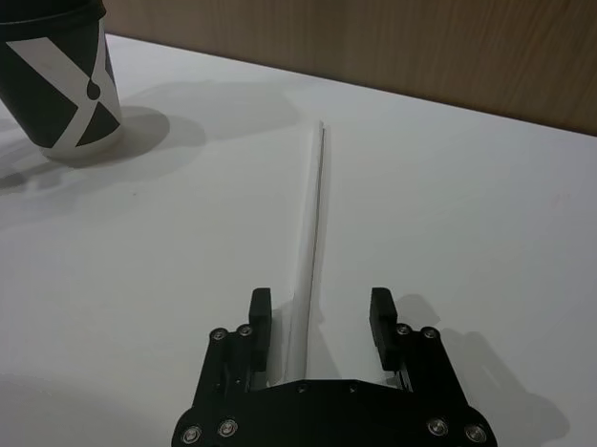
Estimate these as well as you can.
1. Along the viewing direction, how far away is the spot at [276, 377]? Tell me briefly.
Approximately 16.5 cm.
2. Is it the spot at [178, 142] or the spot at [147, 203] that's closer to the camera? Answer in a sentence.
I'd say the spot at [147, 203].
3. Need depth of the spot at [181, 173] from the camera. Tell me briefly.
27.3 cm or so.
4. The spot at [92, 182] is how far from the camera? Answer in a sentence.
It's 26.5 cm away.
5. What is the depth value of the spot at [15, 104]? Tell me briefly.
Close to 24.5 cm.
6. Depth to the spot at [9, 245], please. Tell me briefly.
Roughly 22.0 cm.
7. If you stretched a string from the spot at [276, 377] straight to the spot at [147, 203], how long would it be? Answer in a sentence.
I get 14.7 cm.
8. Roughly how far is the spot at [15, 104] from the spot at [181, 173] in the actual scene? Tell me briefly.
roughly 11.4 cm
